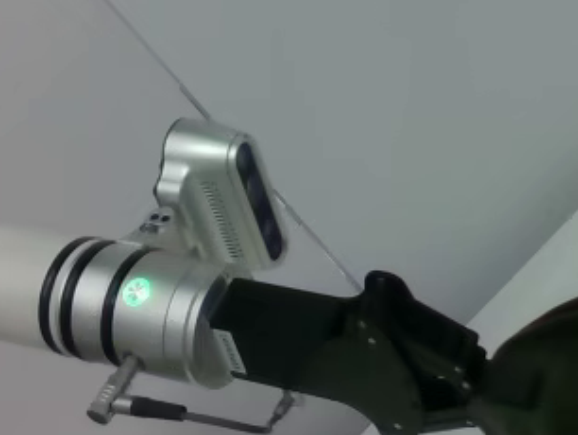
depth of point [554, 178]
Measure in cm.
~103.1 cm
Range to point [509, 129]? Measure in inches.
~40.2 in
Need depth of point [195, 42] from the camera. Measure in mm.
~960 mm
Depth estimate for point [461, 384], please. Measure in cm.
~52.5 cm
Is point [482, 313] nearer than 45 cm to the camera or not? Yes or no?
no
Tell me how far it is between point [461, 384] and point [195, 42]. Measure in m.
~0.513 m
